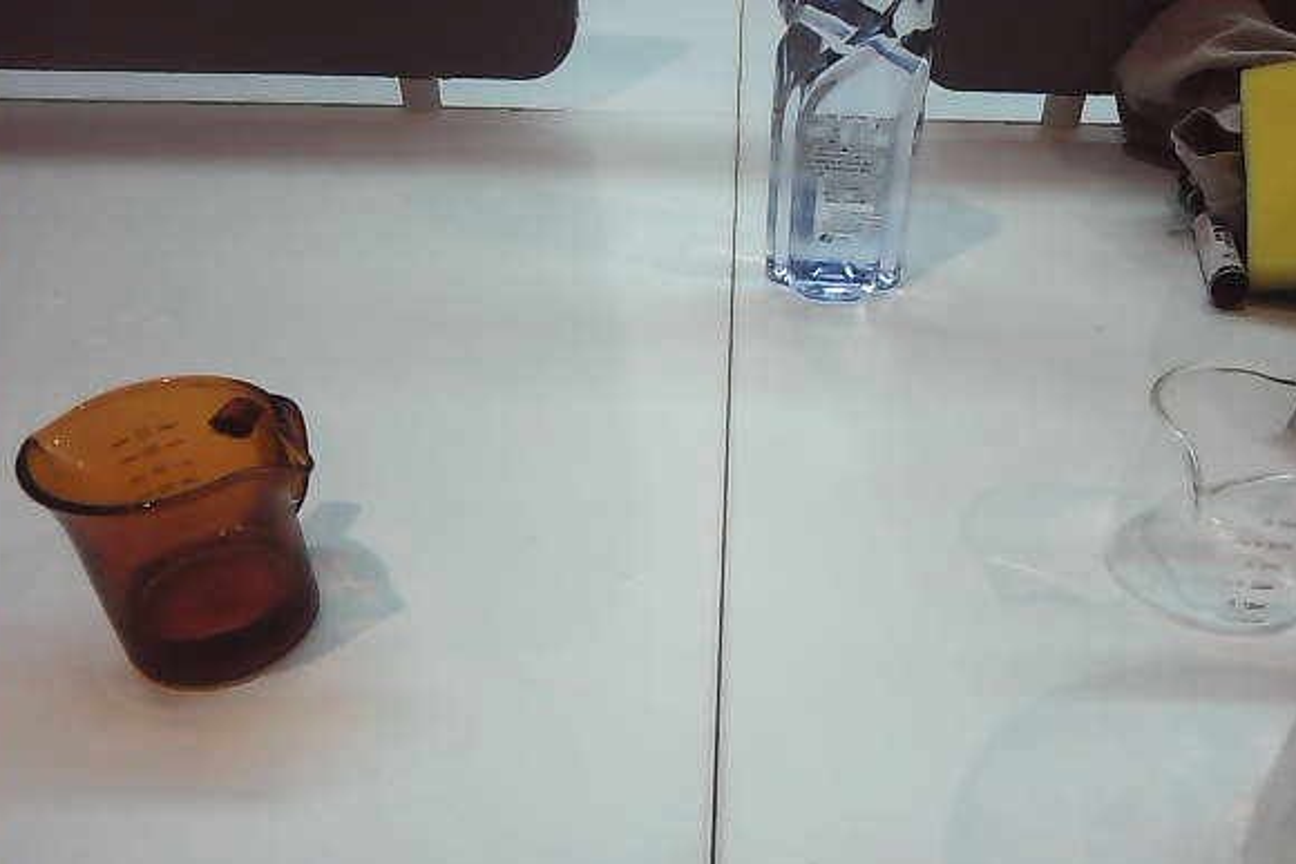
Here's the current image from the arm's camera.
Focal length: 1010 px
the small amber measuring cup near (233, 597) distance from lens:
25 centimeters
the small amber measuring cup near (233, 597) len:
8 centimeters
